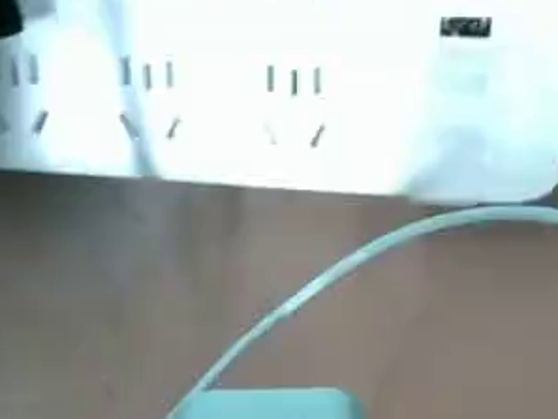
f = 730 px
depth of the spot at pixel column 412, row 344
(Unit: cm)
Around 24.4 cm.

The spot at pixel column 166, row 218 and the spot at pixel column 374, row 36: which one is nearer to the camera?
The spot at pixel column 374, row 36.

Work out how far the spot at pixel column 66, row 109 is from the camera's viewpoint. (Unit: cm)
Around 21.0 cm.

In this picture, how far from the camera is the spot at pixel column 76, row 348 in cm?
Around 27.3 cm.

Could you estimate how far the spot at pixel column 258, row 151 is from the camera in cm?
Around 20.1 cm.

